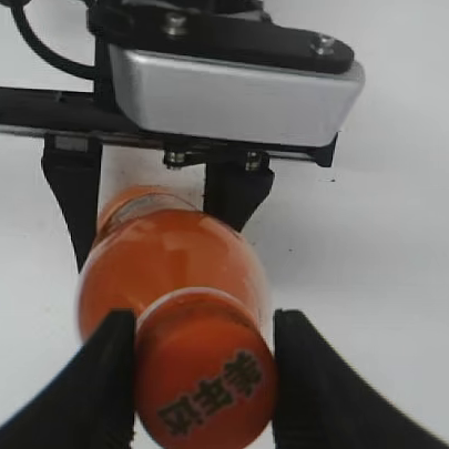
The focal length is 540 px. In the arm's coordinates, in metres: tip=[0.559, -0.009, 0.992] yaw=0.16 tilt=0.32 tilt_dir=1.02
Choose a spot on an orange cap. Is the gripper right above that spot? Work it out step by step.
Orange cap: at (206, 393)
Where the gripper would land: (206, 350)
Offset right in the image ≈ -0.004 m
Offset up in the image ≈ 0.000 m
Image right, in the arm's axes = (cos(yaw), sin(yaw)) = (cos(0.16), sin(0.16)) = (0.987, 0.159)
Image up, in the arm's axes = (-sin(yaw), cos(yaw)) = (-0.159, 0.987)
Move = offset right · image right + offset up · image up = -0.004 · (0.987, 0.159) + 0.000 · (-0.159, 0.987) = (-0.004, -0.001) m
Target = tip + move = (0.559, -0.009) + (-0.004, -0.001) = (0.555, -0.010) m
Length of the move = √((-0.004)² + (-0.001)²) = 0.004 m
Lined up (within 0.02 m)? 0.004 < 0.02, so yes
